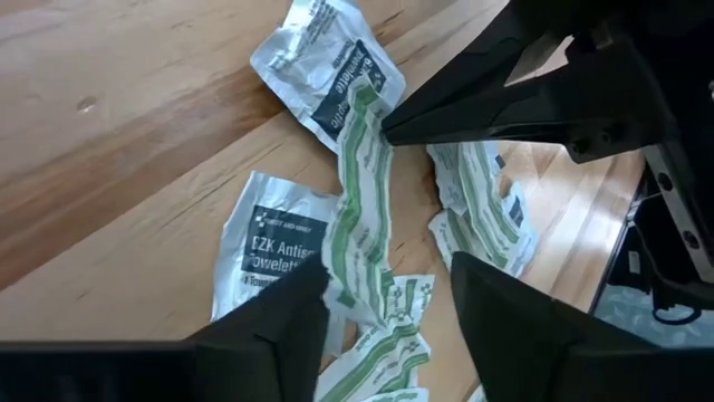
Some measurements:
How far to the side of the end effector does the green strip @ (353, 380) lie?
13 mm to the left

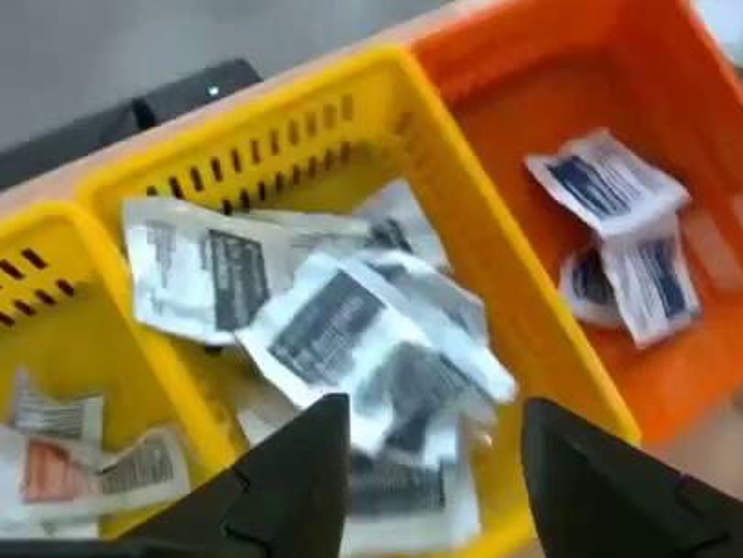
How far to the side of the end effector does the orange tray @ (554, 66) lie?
61 mm to the right

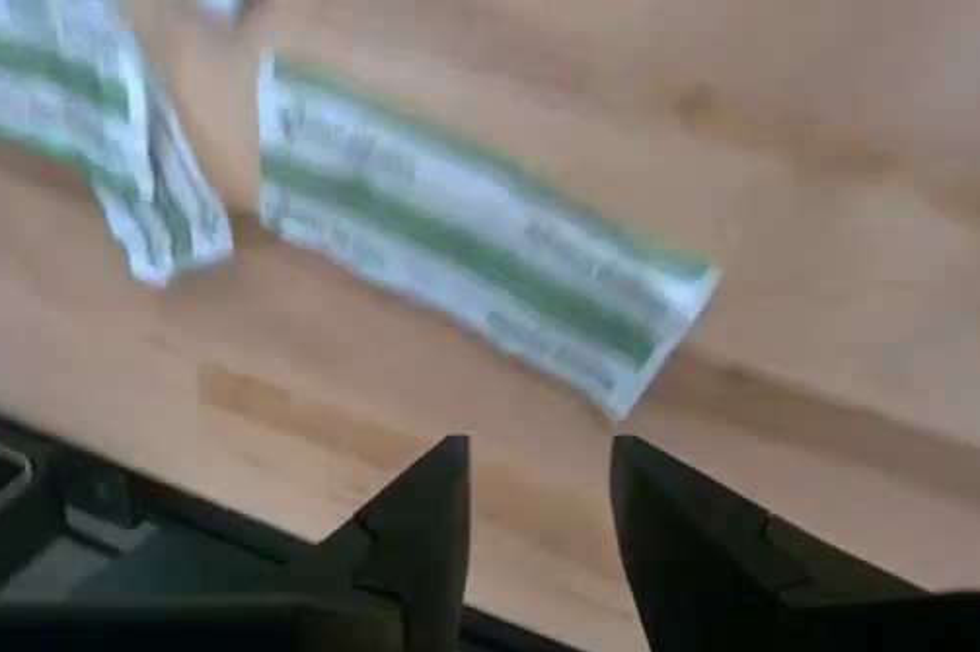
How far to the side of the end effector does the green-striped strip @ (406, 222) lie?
27 mm to the left

